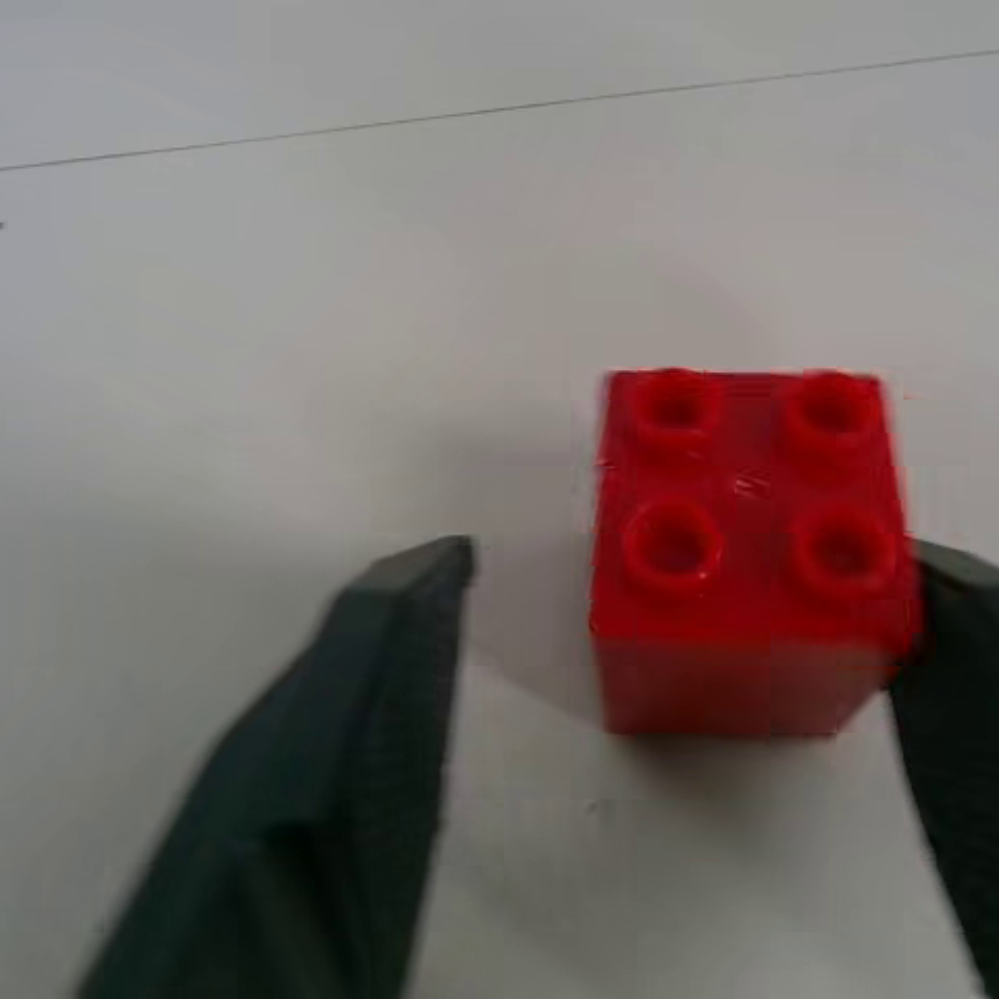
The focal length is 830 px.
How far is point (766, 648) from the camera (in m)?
0.08
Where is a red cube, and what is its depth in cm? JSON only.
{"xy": [752, 546], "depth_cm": 8.2}
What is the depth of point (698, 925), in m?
0.09
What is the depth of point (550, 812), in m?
0.10
